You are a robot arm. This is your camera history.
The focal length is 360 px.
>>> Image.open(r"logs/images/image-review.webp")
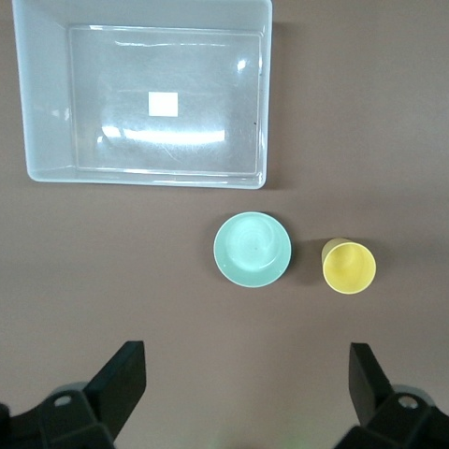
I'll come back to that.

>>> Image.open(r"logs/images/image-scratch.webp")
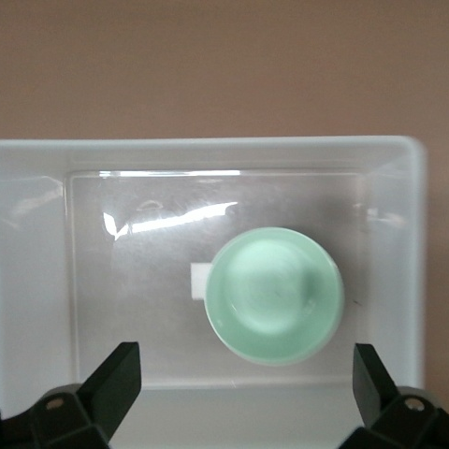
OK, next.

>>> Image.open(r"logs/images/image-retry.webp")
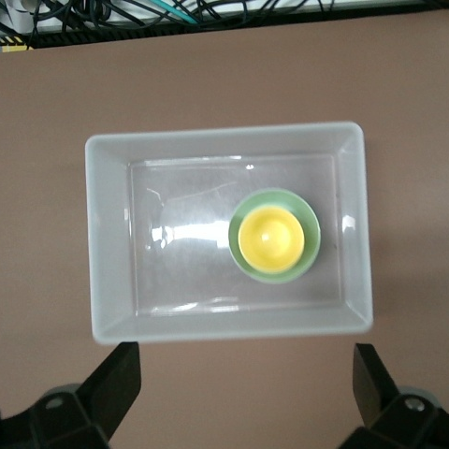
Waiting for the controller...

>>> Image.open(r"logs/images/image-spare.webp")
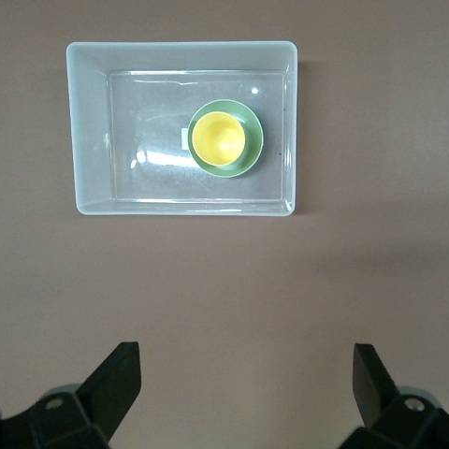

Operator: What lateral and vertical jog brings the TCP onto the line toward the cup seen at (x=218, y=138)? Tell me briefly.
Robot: Jog 66 mm to the left and 161 mm up.
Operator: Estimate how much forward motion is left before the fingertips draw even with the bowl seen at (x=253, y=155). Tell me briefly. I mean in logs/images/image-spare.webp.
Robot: I'd say 402 mm.
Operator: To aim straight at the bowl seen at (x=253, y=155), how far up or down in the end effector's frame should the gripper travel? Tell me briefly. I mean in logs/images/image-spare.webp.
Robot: Roughly 138 mm up.
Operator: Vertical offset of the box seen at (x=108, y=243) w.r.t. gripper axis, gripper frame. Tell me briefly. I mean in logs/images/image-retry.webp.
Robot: Jog 19 mm up.
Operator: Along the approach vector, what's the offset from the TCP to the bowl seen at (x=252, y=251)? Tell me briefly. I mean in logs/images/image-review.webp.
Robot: Looks like 437 mm.
